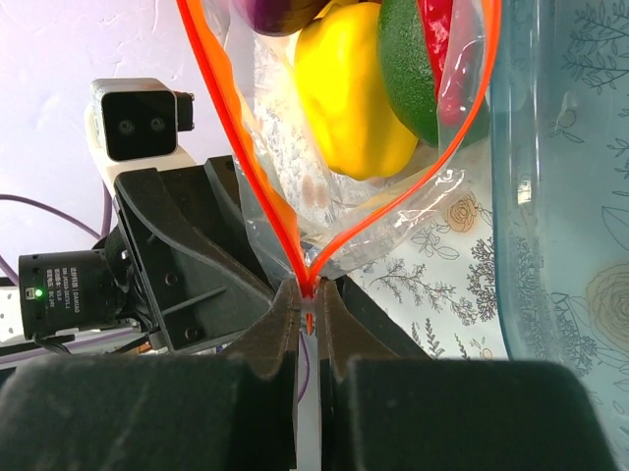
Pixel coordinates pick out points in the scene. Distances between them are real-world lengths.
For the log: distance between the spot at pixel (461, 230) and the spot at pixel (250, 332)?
About 18.8 cm
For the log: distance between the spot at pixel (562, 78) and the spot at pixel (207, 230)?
About 18.2 cm
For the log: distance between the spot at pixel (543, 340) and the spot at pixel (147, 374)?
About 21.6 cm
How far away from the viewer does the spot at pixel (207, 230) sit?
About 19.2 cm
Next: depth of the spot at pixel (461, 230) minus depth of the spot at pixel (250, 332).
About 15.1 cm
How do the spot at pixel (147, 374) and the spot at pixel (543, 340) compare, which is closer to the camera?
The spot at pixel (147, 374)
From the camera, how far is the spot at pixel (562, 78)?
About 17.5 cm
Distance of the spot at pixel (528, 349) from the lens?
About 20.7 cm
